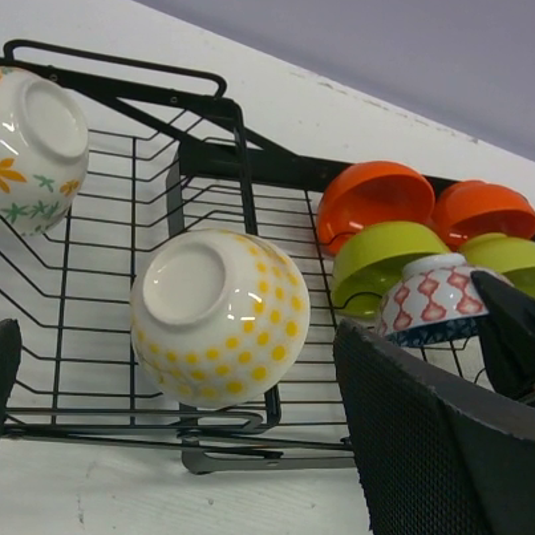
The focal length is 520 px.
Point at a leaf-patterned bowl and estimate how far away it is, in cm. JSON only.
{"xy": [3, 134], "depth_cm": 27.3}
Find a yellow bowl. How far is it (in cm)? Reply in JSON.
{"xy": [523, 260], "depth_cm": 45.1}
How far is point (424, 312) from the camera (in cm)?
36.4
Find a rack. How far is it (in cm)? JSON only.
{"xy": [178, 166], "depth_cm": 45.5}
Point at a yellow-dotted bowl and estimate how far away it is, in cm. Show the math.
Pixel: (219, 303)
Edge pixels: (217, 229), (224, 406)
Size in pixels = sqrt((224 - 217)^2 + (406 - 229)^2) = 177 px
True size: about 9.6 cm
Depth = focal length * true size / size in pixels = 520 * 9.6 / 177 = 28.2 cm
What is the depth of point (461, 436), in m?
0.079
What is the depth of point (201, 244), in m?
0.279
